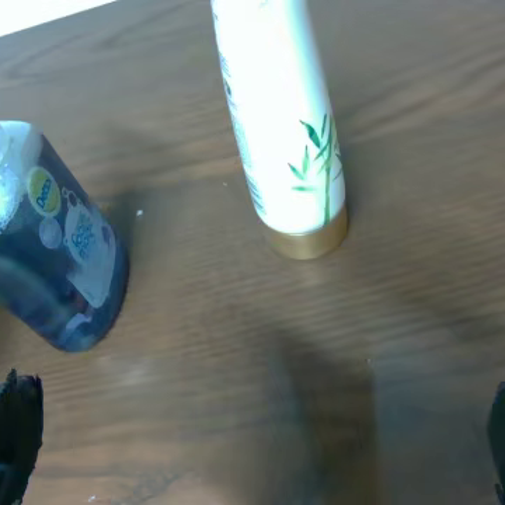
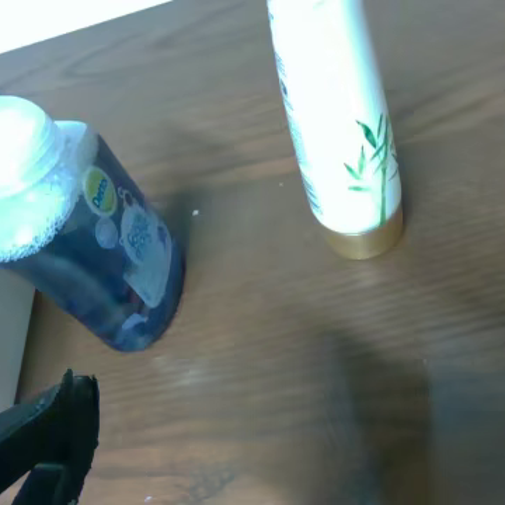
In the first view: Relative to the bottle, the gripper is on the right.
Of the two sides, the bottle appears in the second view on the right.
